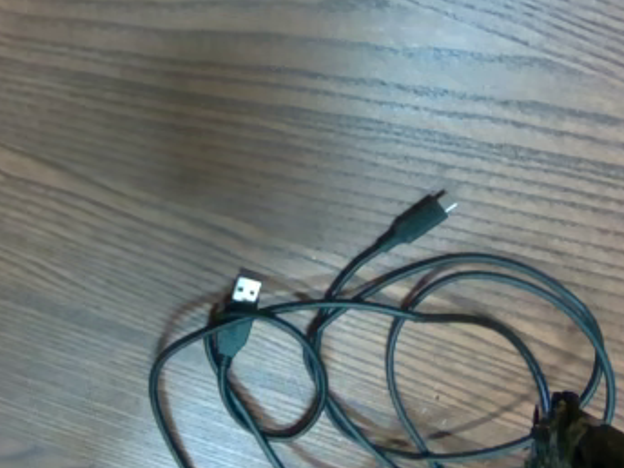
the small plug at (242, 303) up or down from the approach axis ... down
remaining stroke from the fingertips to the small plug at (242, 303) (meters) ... 0.178
